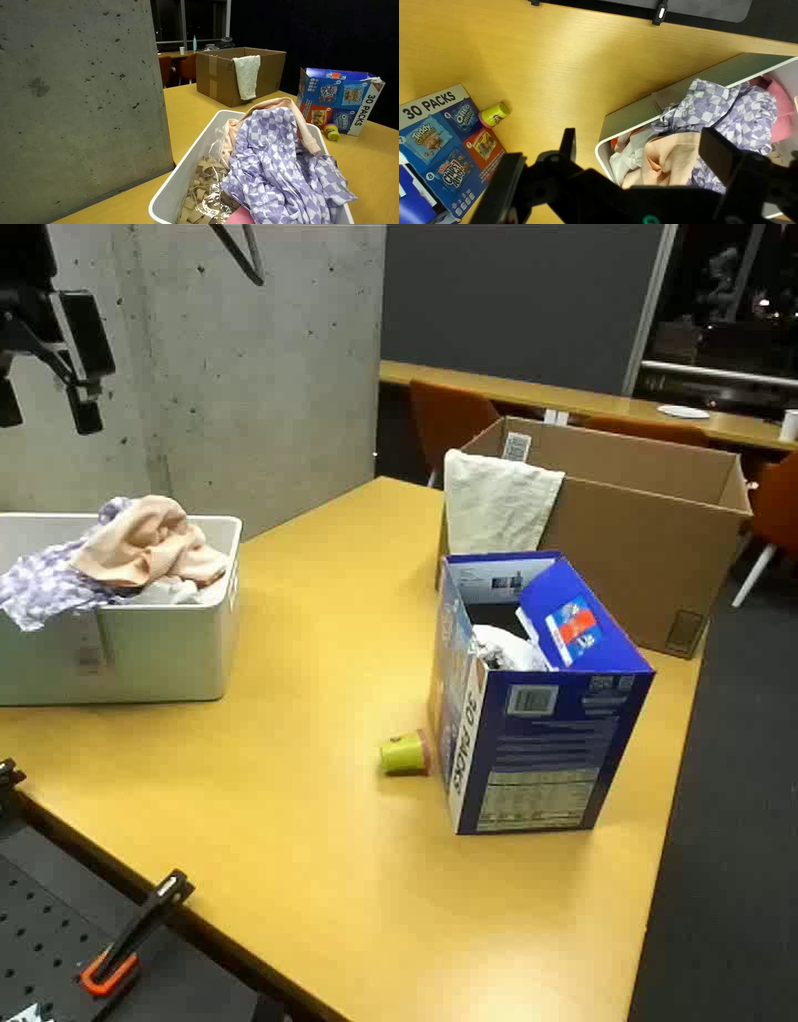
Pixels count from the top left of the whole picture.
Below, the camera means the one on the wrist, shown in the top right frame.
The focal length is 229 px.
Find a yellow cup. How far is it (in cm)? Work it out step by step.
Position in the image: (494, 114)
Endpoints: (480, 122), (508, 109)
Size in the image = sqrt((508 - 480)^2 + (122 - 109)^2) = 31 px
Physical size: about 7.3 cm
Depth = focal length * physical size / size in the image = 229 * 7.3 / 31 = 53.9 cm
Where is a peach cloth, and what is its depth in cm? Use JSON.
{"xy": [676, 155], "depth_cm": 37.1}
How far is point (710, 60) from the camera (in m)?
0.515
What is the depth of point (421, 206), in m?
0.486
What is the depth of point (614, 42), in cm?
52.0
